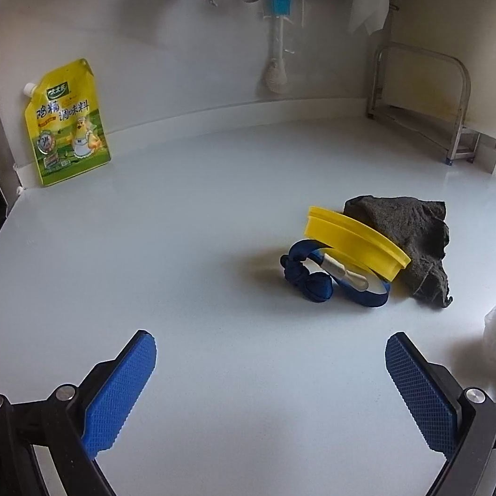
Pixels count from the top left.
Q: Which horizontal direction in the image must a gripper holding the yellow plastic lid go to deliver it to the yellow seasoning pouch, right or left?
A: Left.
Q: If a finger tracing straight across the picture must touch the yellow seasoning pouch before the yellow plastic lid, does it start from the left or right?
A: Left.
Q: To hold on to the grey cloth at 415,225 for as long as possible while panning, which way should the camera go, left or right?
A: Right.
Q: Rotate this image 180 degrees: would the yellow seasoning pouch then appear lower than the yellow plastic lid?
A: Yes.
